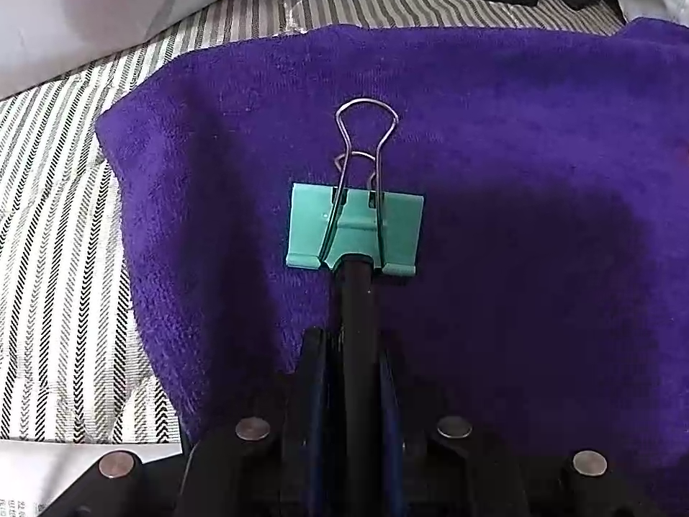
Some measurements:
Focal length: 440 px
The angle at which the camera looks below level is 61 degrees.
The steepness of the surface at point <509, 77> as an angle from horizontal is 59 degrees.
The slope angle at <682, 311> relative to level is 0 degrees.
